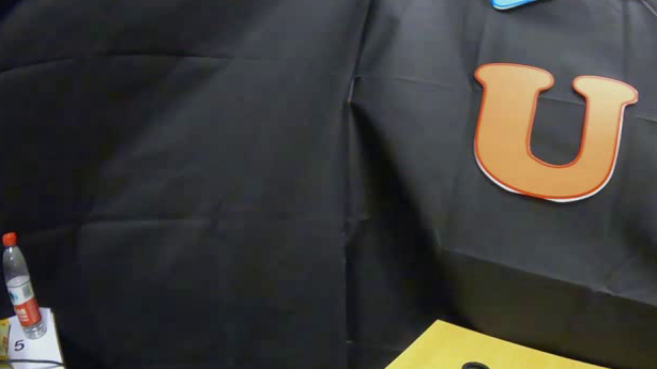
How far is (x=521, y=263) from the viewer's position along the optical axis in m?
0.520

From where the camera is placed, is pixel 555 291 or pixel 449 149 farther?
pixel 449 149

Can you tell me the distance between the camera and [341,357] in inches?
29.22

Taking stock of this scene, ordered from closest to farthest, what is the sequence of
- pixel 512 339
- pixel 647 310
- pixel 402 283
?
1. pixel 647 310
2. pixel 512 339
3. pixel 402 283

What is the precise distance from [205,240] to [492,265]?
1.823 feet

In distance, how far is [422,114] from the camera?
26.56 inches

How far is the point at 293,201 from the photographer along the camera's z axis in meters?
0.711

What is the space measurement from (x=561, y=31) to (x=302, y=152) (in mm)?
598

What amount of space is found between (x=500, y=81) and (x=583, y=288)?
1.560ft

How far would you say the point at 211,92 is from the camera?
0.633 meters

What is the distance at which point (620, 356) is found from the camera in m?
0.375

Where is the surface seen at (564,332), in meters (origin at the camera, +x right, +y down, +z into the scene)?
(0.424, 0.296, 0.457)

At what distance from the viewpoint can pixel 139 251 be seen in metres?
0.591

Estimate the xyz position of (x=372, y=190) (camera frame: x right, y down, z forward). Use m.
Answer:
(0.096, 0.016, 0.745)

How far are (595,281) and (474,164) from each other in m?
0.339

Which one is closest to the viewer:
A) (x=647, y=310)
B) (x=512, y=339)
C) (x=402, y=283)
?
(x=647, y=310)

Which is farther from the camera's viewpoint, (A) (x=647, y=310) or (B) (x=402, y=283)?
(B) (x=402, y=283)

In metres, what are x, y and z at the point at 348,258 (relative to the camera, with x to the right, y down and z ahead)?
(0.043, 0.187, 0.755)

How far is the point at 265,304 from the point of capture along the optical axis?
2.258 feet

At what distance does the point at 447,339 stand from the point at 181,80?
773 millimetres

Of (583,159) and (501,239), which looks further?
(501,239)

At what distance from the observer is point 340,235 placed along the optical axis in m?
0.747

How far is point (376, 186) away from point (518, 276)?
36.6 cm
